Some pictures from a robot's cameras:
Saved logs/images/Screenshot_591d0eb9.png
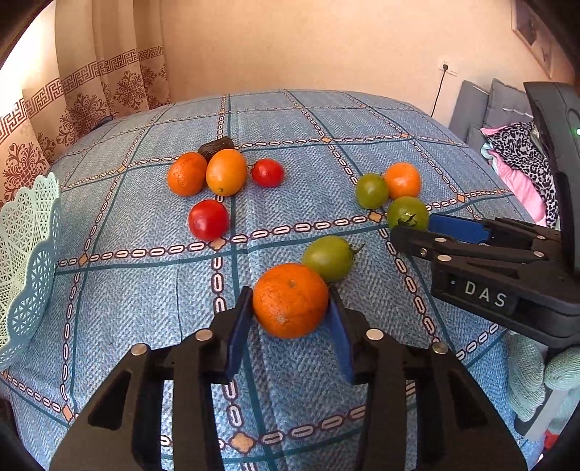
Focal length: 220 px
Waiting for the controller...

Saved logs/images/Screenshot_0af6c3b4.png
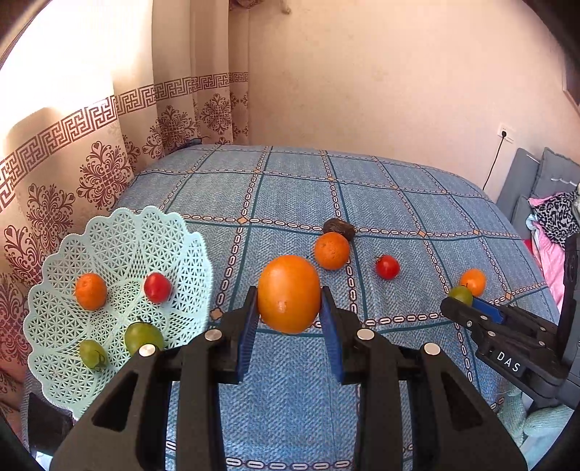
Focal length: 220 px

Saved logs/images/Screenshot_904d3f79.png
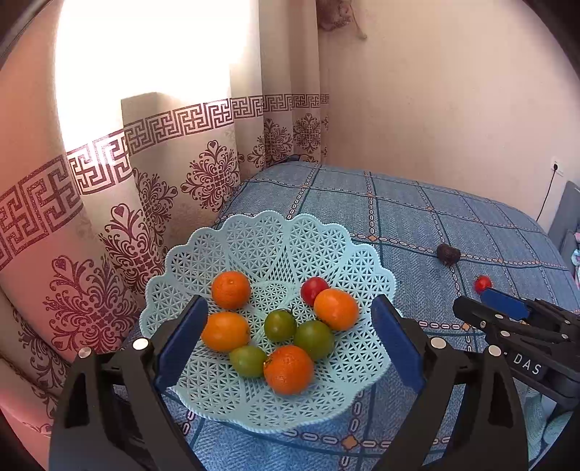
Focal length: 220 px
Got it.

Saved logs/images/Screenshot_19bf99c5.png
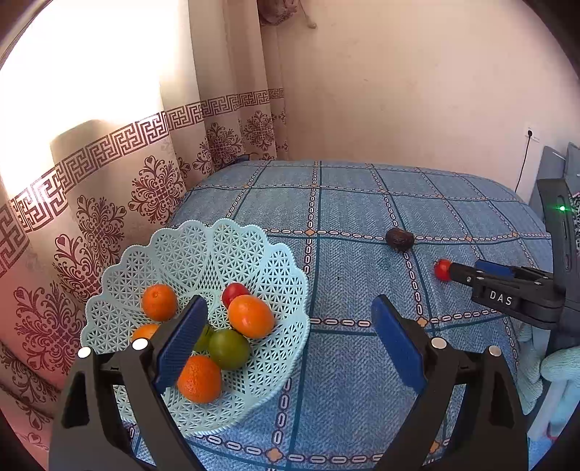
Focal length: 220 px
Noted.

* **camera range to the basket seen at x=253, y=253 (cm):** 22
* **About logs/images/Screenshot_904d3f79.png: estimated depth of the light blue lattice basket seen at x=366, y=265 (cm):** 20
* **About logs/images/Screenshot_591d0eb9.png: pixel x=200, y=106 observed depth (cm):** 33
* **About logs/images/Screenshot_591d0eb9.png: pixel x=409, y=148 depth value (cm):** 24
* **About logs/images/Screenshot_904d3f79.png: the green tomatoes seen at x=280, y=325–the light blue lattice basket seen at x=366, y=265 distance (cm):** 10
